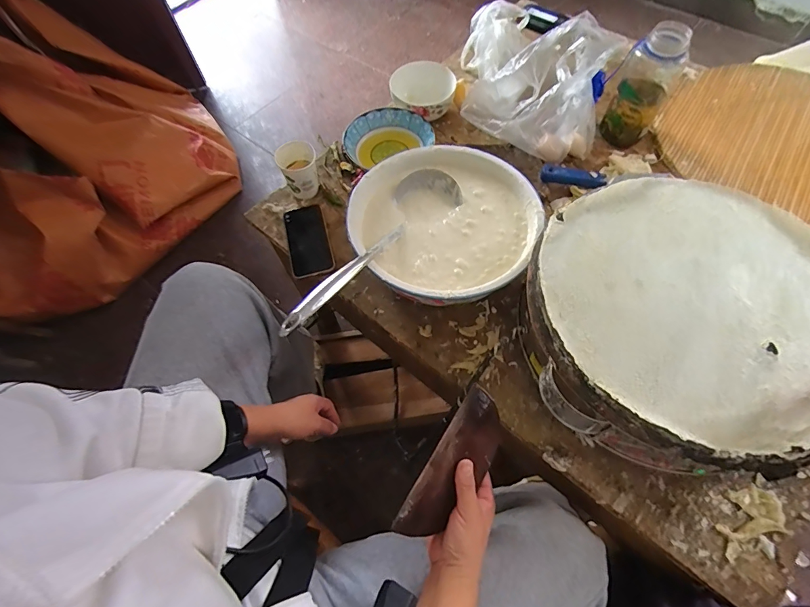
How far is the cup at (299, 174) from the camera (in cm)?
75.1
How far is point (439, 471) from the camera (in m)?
0.45
